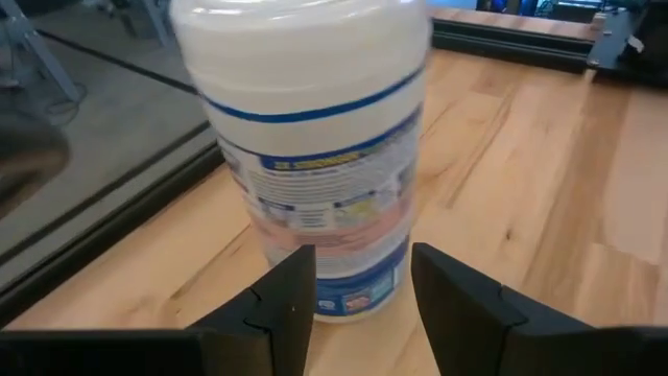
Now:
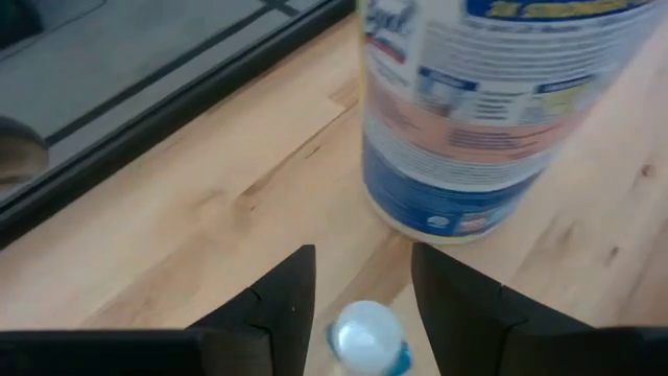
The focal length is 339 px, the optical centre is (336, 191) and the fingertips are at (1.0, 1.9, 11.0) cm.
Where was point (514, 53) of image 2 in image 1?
[304, 187]
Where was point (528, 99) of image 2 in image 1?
[333, 212]
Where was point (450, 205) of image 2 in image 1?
[326, 290]
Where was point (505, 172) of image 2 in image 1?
[352, 261]
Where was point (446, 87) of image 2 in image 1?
[276, 209]
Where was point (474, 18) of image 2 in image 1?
[269, 170]
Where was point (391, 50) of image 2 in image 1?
[241, 186]
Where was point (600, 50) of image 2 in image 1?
[362, 179]
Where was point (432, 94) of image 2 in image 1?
[272, 214]
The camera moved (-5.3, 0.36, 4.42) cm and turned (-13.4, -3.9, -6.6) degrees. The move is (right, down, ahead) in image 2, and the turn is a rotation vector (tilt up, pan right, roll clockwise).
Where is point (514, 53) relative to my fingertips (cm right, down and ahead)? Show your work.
Match in image 1: (304, 187)
Lens distortion: small
Corrected for the turn = (304, 187) rotated by (13.4, 3.9, 6.6) degrees = (332, 104)
Shift in x = 332 - 514 = -182 px
Pixels from centre = 332 - 336 = -4 px
Depth = (focal length × move right - pixels from centre × move ahead) / shift = (339 × (-5.3) - (-4) × 4.42) / (-182) = (-1796.7 - (-17.68)) / (-182) = -1779.02 / (-182) = 9.8 cm
Right of the camera = (x - centre x) × depth / focal length = (514 - 336) × 9.8 / 339 = 5.1 cm
Down from the camera = (y - centre y) × depth / focal length = (53 - 191) × 9.8 / 339 = -4.0 cm
From the fingertips = (right, down, depth) - fingertips = (5.1, -4.0, 9.8) - (1.0, 1.9, 11.0) = (4.1, -5.9, -1.2) cm
Would the fingertips close on that exact spot? no
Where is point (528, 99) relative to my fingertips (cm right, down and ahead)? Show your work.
Match in image 1: (333, 212)
Lens distortion: small
Corrected for the turn = (333, 212) rotated by (13.4, 3.9, 6.6) degrees = (358, 133)
Shift in x = 358 - 528 = -170 px
Pixels from centre = 358 - 336 = 22 px
Depth = (focal length × move right - pixels from centre × move ahead) / shift = (339 × (-5.3) - 22 × 4.42) / (-170) = (-1796.7 - 97.24) / (-170) = -1893.94 / (-170) = 11.1 cm
Right of the camera = (x - centre x) × depth / focal length = (528 - 336) × 11.1 / 339 = 6.3 cm
Down from the camera = (y - centre y) × depth / focal length = (99 - 191) × 11.1 / 339 = -3.0 cm
From the fingertips = (right, down, depth) - fingertips = (6.3, -3.0, 11.1) - (1.0, 1.9, 11.0) = (5.3, -4.9, 0.1) cm
Would the fingertips close on that exact spot? no
